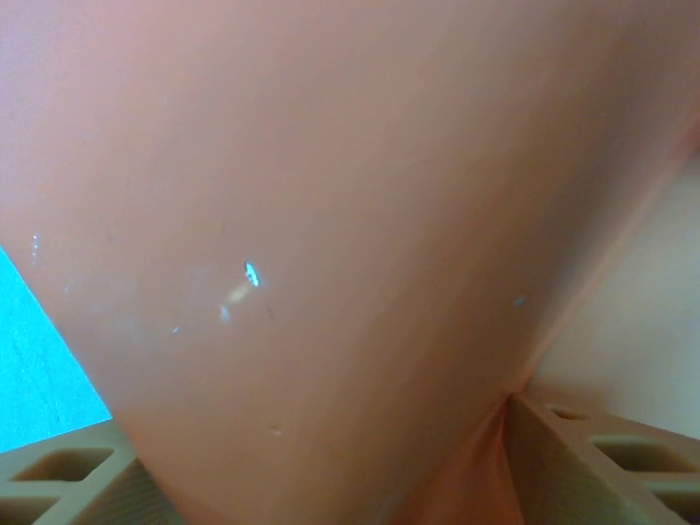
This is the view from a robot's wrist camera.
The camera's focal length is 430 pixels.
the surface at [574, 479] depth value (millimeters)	66
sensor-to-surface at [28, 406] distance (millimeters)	220
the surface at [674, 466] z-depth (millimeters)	65
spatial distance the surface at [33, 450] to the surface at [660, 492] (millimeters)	96
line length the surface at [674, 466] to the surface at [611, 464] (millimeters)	11
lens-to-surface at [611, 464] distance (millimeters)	62
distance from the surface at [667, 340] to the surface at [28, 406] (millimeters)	274
